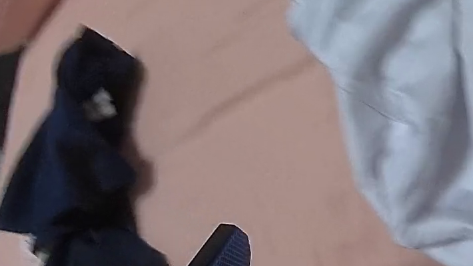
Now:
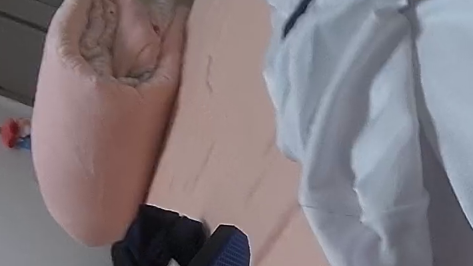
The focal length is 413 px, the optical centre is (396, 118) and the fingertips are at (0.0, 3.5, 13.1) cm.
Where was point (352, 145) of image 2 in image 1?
[386, 54]
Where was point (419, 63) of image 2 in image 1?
[458, 14]
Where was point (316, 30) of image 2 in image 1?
out of view
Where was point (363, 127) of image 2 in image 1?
[398, 43]
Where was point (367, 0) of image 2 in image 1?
out of view
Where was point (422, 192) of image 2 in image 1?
[448, 110]
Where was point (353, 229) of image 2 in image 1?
[375, 120]
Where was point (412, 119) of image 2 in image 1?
[453, 57]
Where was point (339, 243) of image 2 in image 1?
[363, 128]
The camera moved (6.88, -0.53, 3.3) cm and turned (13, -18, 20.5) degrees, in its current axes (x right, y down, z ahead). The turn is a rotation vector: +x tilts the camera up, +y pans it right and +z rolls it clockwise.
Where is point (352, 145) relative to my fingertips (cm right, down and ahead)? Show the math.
Same point in image 1: (386, 54)
Lens distortion: small
Corrected for the turn = (386, 54) rotated by (-13, 18, -20.5) degrees = (511, 130)
Disparity in x = 511 − 352 = 159 px
Pixels from centre = 511 − 396 = 115 px
Depth = (focal length × move right − pixels from centre × move ahead) ÷ disparity = (413 × 6.88 − 115 × 3.3) ÷ 159 = (2841.44 − 379.5) ÷ 159 = 2461.94 ÷ 159 = 15.5 cm
Right of the camera = (x − centre x) × depth ÷ focal length = (352 − 396) × 15.5 ÷ 413 = -1.7 cm
Down from the camera = (y − centre y) × depth ÷ focal length = (145 − 118) × 15.5 ÷ 413 = 1.0 cm
From the fingertips = (right, down, depth) − fingertips = (-1.7, 1.0, 15.5) − (0.0, 3.5, 13.1) = (-1.7, -2.5, 2.4) cm
Would closing now pinch that exact spot? no
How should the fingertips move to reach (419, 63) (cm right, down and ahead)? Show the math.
Same point in image 1: (458, 14)
Lens distortion: small
Corrected for the turn = (458, 14) rotated by (-13, 18, -20.5) degrees = (567, 64)
Disparity in x = 567 − 419 = 148 px
Pixels from centre = 567 − 396 = 171 px
Depth = (focal length × move right − pixels from centre × move ahead) ÷ disparity = (413 × 6.88 − 171 × 3.3) ÷ 148 = (2841.44 − 564.3) ÷ 148 = 2277.14 ÷ 148 = 15.4 cm
Right of the camera = (x − centre x) × depth ÷ focal length = (419 − 396) × 15.4 ÷ 413 = 0.9 cm
Down from the camera = (y − centre y) × depth ÷ focal length = (63 − 118) × 15.4 ÷ 413 = -2.1 cm
From the fingertips = (right, down, depth) − fingertips = (0.9, -2.1, 15.4) − (0.0, 3.5, 13.1) = (0.9, -5.6, 2.3) cm
Would closing now pinch that exact spot? no
